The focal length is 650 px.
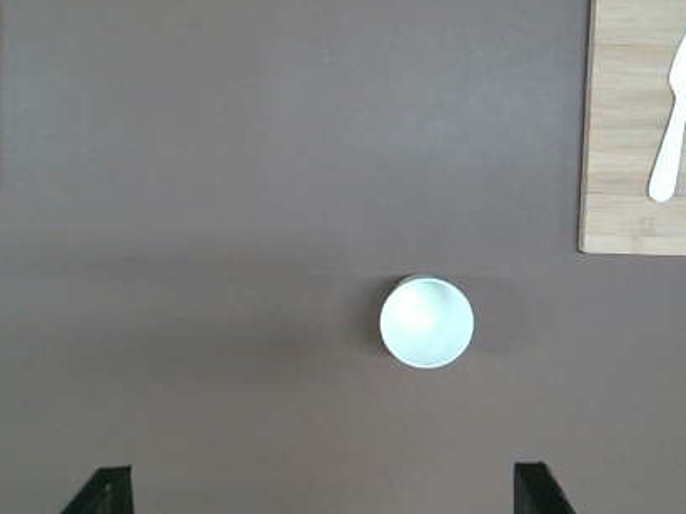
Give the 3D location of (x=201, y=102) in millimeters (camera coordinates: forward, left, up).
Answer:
(598, 131, 143)

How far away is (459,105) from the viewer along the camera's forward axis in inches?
23.03

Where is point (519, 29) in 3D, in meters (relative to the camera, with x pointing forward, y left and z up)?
(0.572, -0.160, 0.206)

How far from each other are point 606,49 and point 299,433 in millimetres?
458

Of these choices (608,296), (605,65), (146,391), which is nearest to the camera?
(605,65)

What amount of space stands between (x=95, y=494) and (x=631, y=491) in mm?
620

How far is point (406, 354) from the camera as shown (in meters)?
0.560

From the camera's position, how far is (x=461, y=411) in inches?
24.64

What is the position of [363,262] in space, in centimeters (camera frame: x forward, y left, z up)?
(61.1, -1.9, -0.5)

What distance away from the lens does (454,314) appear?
0.568 meters

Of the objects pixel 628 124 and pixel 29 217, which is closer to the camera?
pixel 628 124

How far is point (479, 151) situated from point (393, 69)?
109mm

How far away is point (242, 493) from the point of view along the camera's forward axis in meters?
0.650

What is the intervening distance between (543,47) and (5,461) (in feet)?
2.159

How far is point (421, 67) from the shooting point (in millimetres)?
582

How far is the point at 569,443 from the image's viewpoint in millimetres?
623

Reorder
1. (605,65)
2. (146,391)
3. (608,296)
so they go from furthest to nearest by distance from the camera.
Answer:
(146,391) > (608,296) > (605,65)

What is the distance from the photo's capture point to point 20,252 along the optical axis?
62.9 centimetres

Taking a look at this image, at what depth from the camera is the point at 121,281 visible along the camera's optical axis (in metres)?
0.627

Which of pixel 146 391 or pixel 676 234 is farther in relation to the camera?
pixel 146 391

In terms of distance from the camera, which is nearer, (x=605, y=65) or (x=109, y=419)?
(x=605, y=65)

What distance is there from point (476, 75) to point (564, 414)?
33.3cm

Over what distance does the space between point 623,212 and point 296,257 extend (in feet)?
1.000
